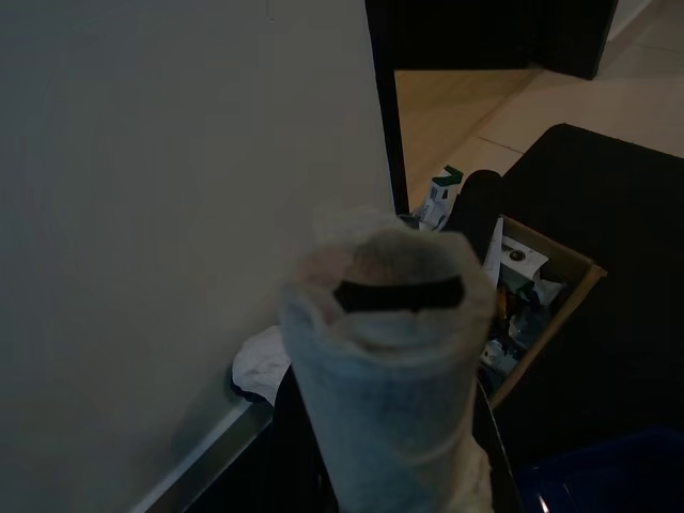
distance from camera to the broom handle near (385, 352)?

8.3 centimeters

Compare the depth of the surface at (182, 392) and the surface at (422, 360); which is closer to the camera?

The surface at (422, 360)

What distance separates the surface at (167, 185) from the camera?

39.5 centimeters

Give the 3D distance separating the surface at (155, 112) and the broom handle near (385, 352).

34.3 centimeters

